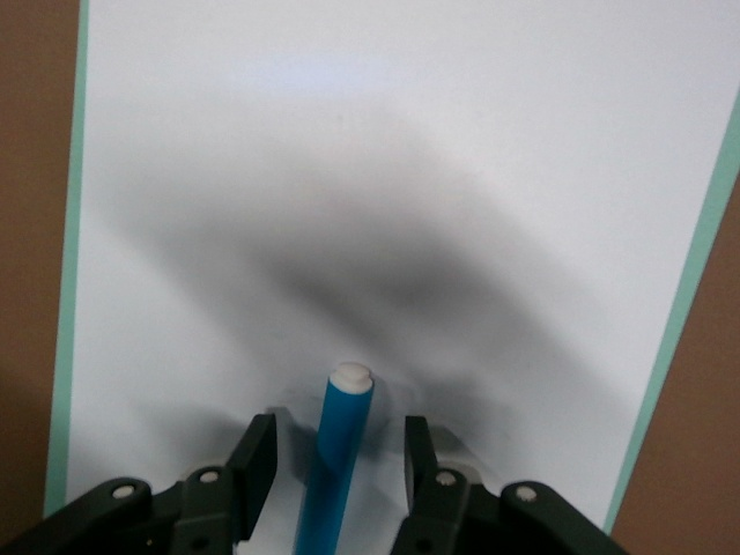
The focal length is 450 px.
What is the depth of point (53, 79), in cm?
15.1
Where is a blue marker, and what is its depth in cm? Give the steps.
Position in the image: (348, 398)
Edges: (313, 456), (353, 464)
Span in pixels = √((353 − 313)² + (464 − 456)²) = 41 px
Actual span ≈ 1.4 cm
Depth = focal length × actual span ÷ span in pixels = 450 × 1.4 ÷ 41 = 15.4 cm
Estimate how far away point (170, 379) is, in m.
0.167
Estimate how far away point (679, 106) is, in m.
0.143
